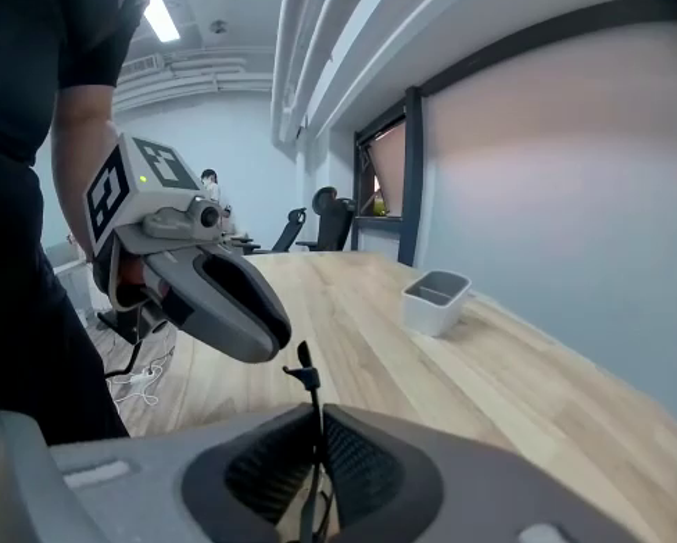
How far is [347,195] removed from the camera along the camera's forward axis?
7.159 feet

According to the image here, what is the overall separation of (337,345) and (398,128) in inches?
69.44

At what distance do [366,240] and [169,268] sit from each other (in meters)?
2.110

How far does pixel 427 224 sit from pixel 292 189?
2.179 meters

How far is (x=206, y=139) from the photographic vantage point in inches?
93.72

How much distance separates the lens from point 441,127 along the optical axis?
1.081m

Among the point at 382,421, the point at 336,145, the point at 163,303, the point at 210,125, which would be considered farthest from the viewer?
the point at 210,125

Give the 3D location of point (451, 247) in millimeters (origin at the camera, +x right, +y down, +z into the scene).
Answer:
(641, -144, 1137)

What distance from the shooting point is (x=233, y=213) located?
274.4 cm

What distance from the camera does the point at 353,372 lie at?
25.9cm

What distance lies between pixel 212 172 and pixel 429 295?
10.048 ft

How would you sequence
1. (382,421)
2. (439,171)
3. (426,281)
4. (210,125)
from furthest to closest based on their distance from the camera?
1. (210,125)
2. (439,171)
3. (426,281)
4. (382,421)

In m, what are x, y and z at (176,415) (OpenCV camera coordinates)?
(-0.175, 0.154, 0.156)

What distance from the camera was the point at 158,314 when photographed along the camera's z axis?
0.442 feet

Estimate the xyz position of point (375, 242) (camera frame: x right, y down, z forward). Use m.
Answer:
(0.349, -0.278, 1.994)

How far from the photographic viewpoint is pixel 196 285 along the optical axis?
0.378 ft

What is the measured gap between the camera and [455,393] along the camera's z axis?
0.220 meters

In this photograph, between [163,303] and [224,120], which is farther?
[224,120]

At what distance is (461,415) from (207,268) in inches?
11.68

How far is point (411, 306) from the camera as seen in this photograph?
0.373 metres

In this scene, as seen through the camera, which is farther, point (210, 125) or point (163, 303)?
point (210, 125)

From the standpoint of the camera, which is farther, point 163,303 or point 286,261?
point 286,261

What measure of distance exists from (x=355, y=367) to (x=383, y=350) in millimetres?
62
